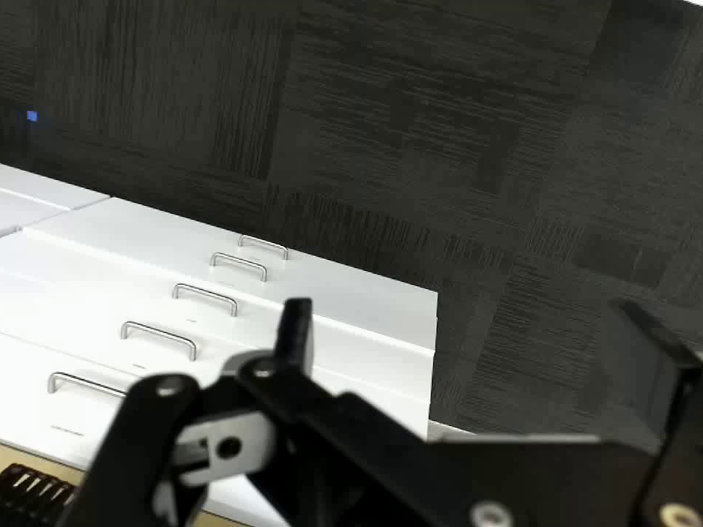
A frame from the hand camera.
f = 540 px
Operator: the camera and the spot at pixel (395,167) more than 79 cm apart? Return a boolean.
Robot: true
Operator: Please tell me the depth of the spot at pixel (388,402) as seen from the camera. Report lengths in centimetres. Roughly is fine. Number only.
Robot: 76
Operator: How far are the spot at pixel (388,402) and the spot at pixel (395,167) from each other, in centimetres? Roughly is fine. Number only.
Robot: 65
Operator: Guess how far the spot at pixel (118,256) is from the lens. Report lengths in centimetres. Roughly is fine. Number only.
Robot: 99
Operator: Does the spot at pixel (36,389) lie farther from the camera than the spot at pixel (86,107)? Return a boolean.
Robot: false
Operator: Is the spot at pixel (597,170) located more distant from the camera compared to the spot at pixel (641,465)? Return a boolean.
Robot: true
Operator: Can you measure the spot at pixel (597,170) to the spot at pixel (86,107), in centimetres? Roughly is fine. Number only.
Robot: 122
